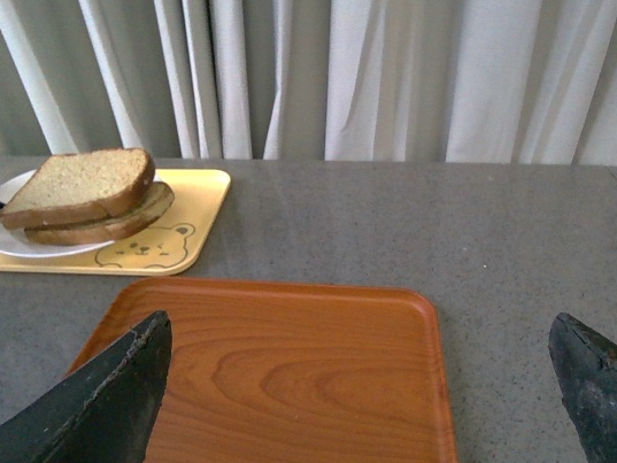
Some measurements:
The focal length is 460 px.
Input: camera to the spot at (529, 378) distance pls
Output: approx. 37.2 centimeters
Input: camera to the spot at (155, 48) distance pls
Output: approx. 65.7 centimeters
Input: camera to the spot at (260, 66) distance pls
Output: approx. 64.0 centimeters
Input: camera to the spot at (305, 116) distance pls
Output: approx. 68.1 centimeters
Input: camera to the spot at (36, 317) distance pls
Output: approx. 45.5 centimeters
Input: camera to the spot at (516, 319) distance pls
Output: approx. 42.6 centimeters
